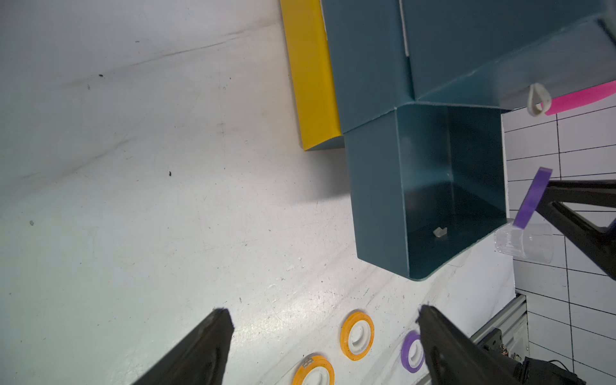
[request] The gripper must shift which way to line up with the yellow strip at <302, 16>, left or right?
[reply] With respect to the fingers, the yellow strip at <302, 16> is located on the left.
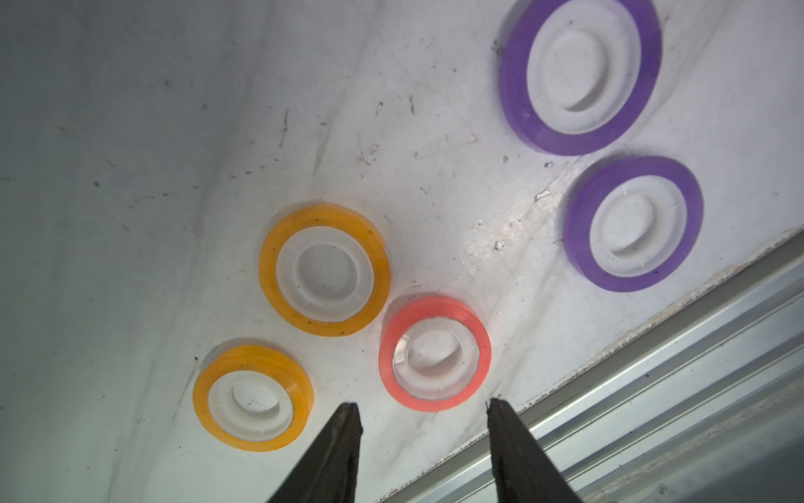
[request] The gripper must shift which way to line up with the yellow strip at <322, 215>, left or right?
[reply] With respect to the fingers, the yellow strip at <322, 215> is located on the left.
